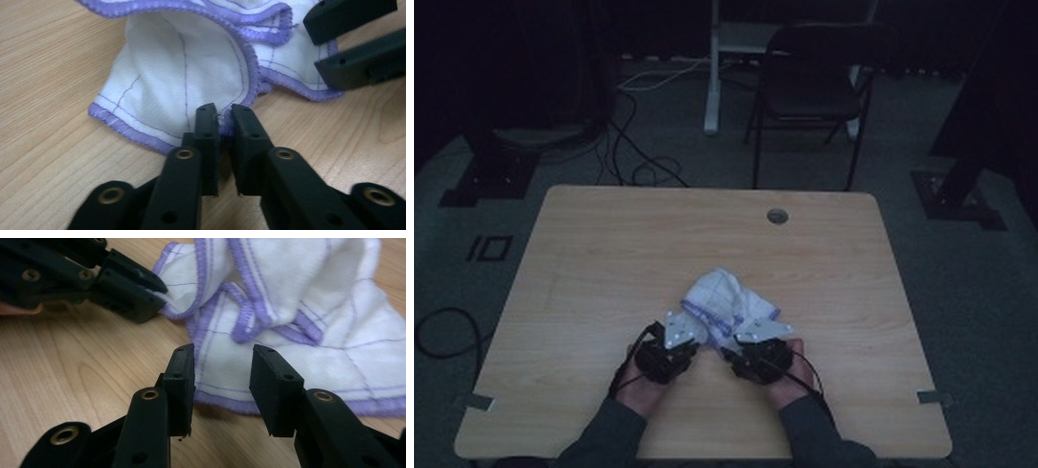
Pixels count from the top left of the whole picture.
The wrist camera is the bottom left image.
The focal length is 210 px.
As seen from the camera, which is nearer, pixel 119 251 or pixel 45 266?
pixel 45 266

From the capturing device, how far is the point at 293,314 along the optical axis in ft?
0.366

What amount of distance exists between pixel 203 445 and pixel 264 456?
0.030m

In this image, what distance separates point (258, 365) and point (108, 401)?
0.083 meters

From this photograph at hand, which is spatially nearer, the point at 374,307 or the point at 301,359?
the point at 301,359

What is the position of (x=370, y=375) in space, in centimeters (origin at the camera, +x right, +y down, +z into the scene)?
(9.1, 1.2, 11.3)

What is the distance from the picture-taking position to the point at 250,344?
11.6 cm

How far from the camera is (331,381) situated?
107 millimetres

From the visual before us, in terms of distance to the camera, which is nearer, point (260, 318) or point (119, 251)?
point (260, 318)

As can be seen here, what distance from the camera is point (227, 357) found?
0.381 ft

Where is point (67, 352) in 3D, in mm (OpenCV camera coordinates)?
(-86, 0, 131)

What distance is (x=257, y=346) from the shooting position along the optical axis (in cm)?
9.2

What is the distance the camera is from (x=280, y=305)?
113mm

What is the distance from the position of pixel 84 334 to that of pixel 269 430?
0.128 meters

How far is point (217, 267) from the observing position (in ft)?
0.381

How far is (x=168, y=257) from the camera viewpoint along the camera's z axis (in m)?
0.168

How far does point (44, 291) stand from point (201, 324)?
8.0cm
